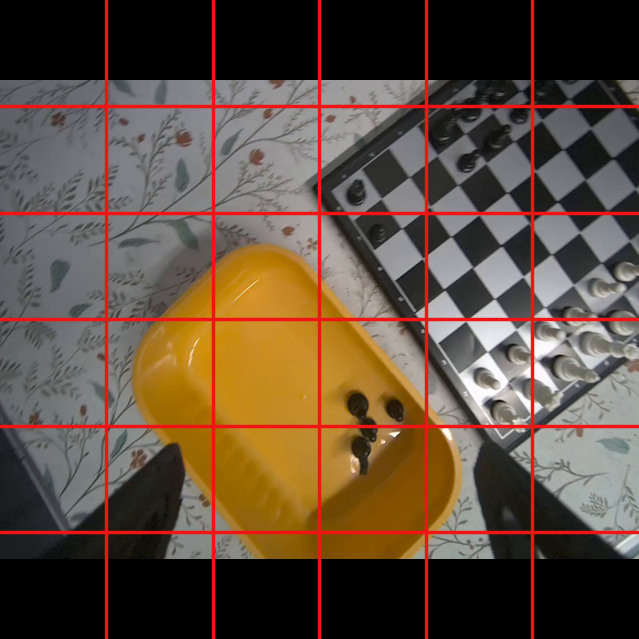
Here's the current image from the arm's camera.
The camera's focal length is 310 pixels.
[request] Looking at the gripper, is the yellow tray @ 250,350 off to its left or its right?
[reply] left
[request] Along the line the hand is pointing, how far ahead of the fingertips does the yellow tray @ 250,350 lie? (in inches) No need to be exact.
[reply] 7
